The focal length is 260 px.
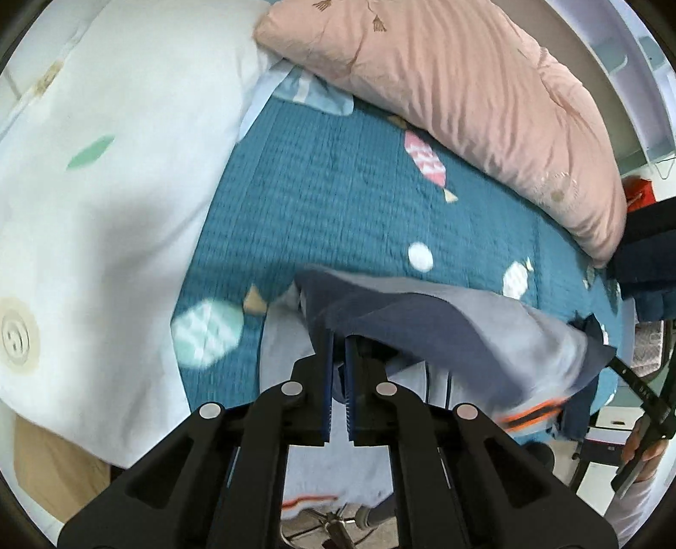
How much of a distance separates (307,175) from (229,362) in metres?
0.239

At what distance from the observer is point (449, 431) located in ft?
0.210

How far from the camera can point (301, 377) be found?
0.292 feet

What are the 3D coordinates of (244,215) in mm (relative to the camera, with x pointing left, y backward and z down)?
(106, -282, -66)

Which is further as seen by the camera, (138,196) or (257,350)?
(257,350)

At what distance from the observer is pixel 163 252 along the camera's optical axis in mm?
212

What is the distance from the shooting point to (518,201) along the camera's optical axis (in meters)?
0.456

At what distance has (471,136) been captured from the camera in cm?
32.2

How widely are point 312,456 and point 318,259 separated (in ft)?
0.784

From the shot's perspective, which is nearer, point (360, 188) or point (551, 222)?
point (360, 188)

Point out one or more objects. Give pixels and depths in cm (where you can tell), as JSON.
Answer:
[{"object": "grey-blue garment", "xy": [444, 325]}, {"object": "teal quilt", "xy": [337, 201], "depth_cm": 32.3}]

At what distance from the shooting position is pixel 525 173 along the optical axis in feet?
1.146

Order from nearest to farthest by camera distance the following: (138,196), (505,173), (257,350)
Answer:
(138,196), (257,350), (505,173)

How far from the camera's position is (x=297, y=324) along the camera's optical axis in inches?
11.11

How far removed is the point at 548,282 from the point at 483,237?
235mm

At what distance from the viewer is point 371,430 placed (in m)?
0.066

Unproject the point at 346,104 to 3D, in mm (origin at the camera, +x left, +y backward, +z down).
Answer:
(-13, -336, -252)

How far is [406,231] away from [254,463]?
0.339m
